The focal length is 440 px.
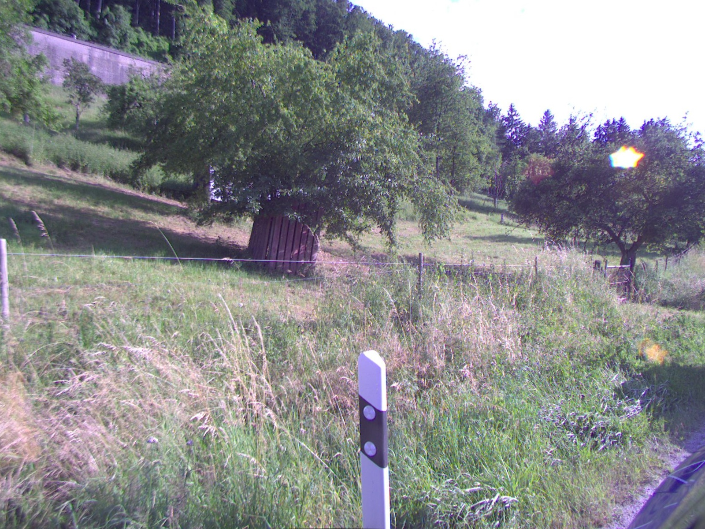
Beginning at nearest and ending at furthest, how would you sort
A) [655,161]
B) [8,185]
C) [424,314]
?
[424,314], [8,185], [655,161]

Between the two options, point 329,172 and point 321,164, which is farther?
point 329,172

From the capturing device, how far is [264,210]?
10.0 m

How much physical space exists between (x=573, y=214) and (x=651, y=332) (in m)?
12.0

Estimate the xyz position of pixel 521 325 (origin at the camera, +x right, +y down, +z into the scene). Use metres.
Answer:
(2.49, 0.87, 6.59)

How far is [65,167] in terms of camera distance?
71.9ft

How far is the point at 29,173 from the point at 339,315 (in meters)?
17.0

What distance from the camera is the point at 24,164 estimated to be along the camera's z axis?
65.9 feet

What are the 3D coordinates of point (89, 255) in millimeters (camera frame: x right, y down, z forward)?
(-4646, -148, 7516)

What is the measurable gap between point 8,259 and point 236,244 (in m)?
7.46

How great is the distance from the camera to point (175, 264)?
8.51 meters

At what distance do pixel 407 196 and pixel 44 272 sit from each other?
791 centimetres

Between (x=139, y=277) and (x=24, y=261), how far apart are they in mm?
2022

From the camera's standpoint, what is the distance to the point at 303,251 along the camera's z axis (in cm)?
1090

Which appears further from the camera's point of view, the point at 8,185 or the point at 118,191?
the point at 118,191

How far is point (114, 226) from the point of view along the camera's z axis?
11.0 metres

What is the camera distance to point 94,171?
74.7ft

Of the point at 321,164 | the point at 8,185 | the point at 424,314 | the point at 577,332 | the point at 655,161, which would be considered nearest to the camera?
the point at 424,314

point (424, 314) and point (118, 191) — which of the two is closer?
point (424, 314)

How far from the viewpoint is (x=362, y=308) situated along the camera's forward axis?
5.41 m

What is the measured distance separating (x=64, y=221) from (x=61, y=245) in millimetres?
1772

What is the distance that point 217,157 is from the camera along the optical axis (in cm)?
811

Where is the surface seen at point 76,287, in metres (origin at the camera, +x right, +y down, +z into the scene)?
(-3.64, 0.30, 5.60)
